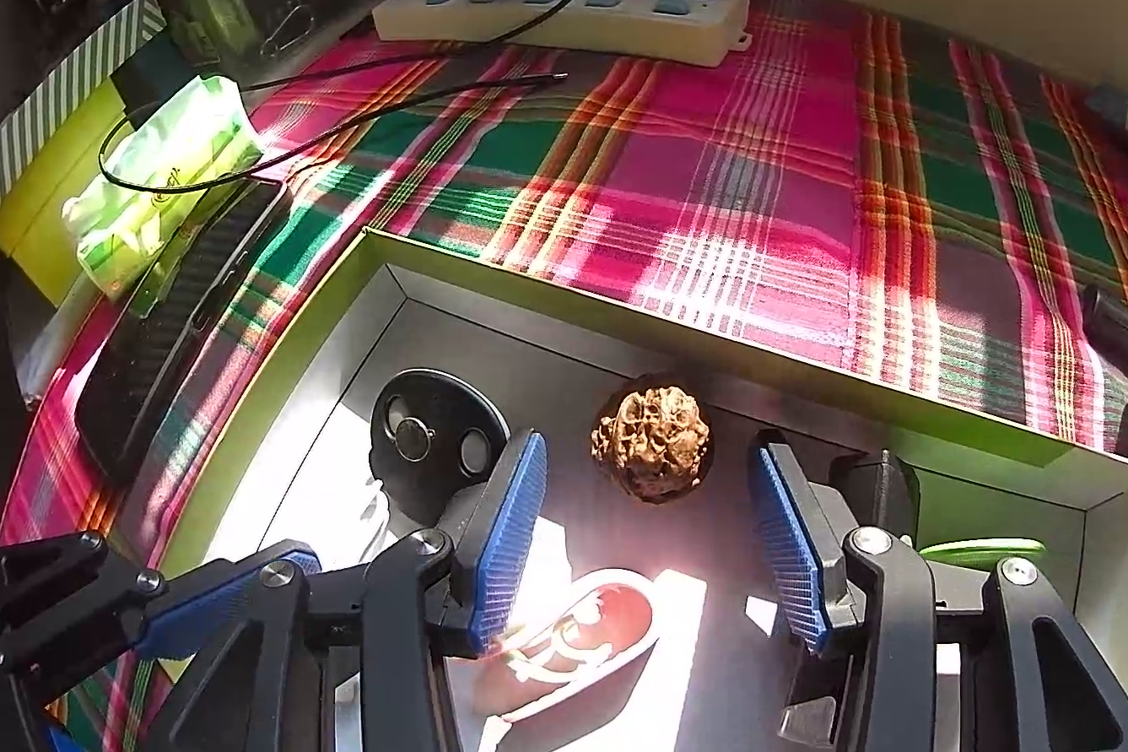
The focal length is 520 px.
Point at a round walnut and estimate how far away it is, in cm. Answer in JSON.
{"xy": [652, 432], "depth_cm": 11.0}
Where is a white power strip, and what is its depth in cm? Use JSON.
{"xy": [689, 21], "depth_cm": 23.5}
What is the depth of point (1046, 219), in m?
0.186
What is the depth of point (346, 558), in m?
0.117
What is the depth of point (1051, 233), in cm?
18.1
